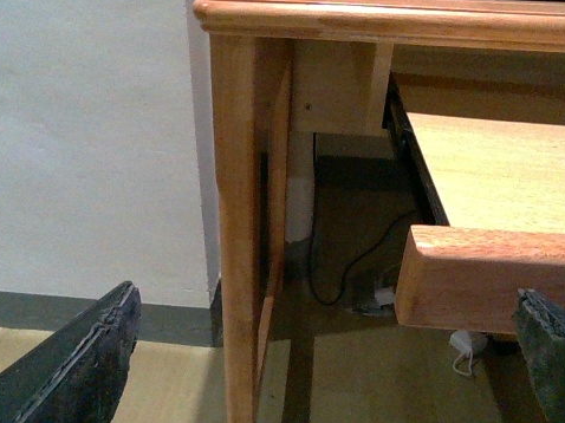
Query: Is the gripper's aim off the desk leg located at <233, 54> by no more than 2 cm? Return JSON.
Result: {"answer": false}
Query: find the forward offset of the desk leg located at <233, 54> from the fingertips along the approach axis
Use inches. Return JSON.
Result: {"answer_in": 11.9}
